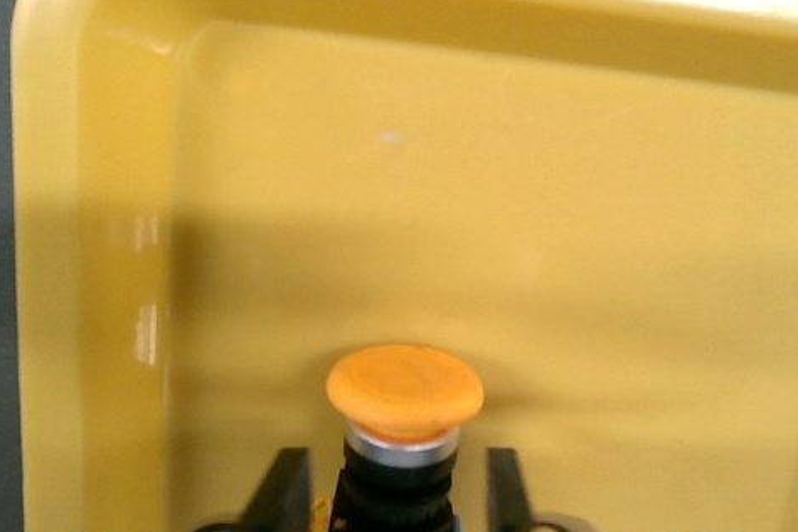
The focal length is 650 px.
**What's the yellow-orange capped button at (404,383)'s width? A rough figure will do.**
The real width of the yellow-orange capped button at (404,383) is roughly 4 cm.

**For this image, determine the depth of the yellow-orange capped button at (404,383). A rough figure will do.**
The camera depth at the yellow-orange capped button at (404,383) is 16 cm.

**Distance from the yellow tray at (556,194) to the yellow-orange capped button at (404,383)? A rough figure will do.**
The straight-line distance between the yellow-orange capped button at (404,383) and the yellow tray at (556,194) is 6 cm.

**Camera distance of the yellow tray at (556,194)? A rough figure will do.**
From the lens, the yellow tray at (556,194) is about 17 cm away.

